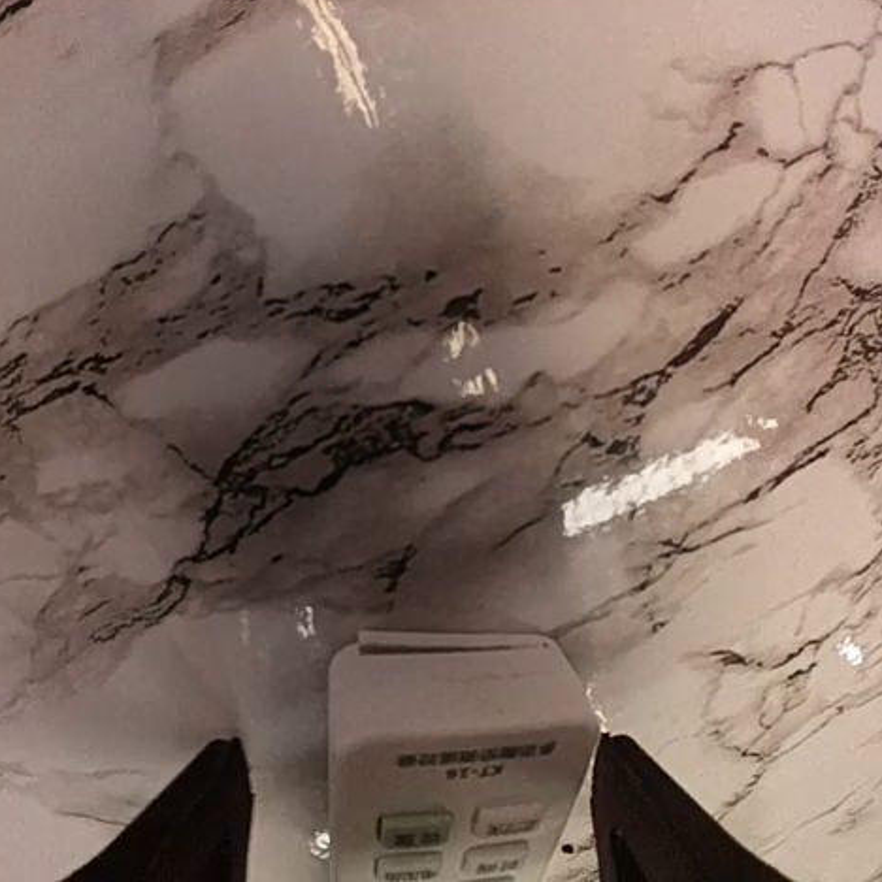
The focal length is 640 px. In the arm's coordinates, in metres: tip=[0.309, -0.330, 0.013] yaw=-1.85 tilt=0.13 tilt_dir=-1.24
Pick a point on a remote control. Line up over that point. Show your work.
Remote control: pixel (462, 732)
Going straight down, the gripper lands at: (420, 773)
Gap right in the picture: about 0.005 m
Gap up in the picture: about 0.024 m
Picture right, in the arm's axes = (cos(yaw), sin(yaw)) = (cos(-1.85), sin(-1.85)) = (-0.276, -0.961)
Picture up, in the arm's axes = (-sin(yaw), cos(yaw)) = (0.961, -0.276)
Move = gap right * picture right + gap up * picture up = 0.005 * (-0.276, -0.961) + 0.024 * (0.961, -0.276) = (0.022, -0.011) m
Goal = tip + move = (0.309, -0.330) + (0.022, -0.011) = (0.331, -0.341) m
Distance to move = sqrt(0.022^2 + (-0.011)^2) = 0.025 m
Lined up before moving (within 0.02 m)? 0.025 >= 0.02, so no
